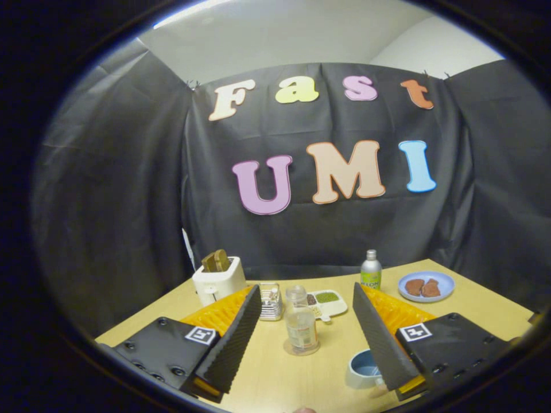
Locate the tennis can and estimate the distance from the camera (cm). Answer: I can't spot any tennis can.
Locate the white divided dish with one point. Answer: x=329, y=303
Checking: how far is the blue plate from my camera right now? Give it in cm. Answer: Estimated at 43.9 cm.
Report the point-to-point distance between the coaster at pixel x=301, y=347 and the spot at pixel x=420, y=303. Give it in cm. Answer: Looks like 36.2 cm.
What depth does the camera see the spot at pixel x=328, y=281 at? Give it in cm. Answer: That's 61.9 cm.
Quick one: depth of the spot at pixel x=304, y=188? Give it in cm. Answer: It's about 82.8 cm away.
